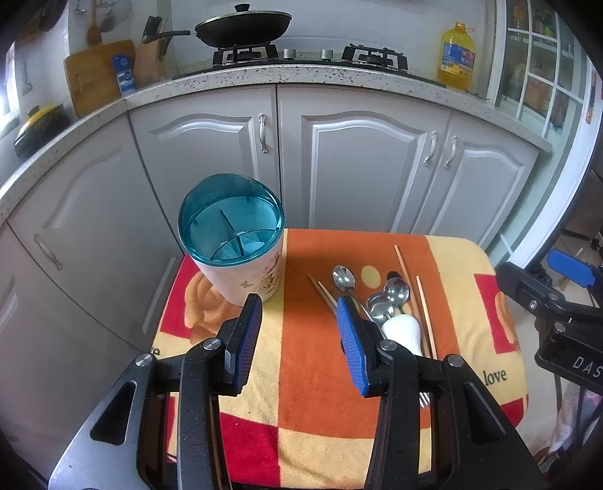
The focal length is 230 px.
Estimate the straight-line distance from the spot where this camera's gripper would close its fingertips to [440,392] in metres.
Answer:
0.09

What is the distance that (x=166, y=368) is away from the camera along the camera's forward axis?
0.221 ft

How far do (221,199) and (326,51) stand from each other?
0.50m

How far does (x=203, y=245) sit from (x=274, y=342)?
15.0 cm

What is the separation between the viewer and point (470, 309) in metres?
0.29

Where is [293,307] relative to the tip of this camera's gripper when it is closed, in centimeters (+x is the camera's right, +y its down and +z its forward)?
(-0.7, 4.8, 18.1)

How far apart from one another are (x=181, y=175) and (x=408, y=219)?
0.75m

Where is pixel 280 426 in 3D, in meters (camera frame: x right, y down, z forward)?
(-0.019, 0.202, 0.204)

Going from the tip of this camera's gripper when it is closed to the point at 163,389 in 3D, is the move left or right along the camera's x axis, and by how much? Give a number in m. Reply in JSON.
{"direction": "left", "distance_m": 0.049}

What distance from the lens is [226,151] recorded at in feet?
1.89

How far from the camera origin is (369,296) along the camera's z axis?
307 mm

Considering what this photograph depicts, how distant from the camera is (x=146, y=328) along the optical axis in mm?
662

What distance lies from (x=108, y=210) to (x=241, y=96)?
1.526 feet

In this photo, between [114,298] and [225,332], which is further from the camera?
[114,298]

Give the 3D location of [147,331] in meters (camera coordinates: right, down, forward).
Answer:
(-0.537, 0.303, 0.663)

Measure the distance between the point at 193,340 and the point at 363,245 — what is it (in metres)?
0.30

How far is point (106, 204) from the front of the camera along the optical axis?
0.46 meters

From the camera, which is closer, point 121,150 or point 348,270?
point 348,270

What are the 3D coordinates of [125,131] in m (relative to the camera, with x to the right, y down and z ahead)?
(-0.503, -0.335, 0.474)

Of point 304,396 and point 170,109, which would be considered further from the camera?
point 170,109

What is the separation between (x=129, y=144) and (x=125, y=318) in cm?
53.1

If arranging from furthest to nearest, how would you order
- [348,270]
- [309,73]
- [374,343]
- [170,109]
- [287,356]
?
[170,109], [309,73], [348,270], [287,356], [374,343]

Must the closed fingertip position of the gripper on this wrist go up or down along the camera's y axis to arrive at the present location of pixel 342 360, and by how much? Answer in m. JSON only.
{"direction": "down", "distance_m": 0.105}

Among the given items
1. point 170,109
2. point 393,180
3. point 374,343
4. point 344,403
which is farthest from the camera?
point 393,180

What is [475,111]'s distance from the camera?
0.39 m

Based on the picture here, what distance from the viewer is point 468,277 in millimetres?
336

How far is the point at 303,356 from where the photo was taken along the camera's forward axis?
0.869 feet
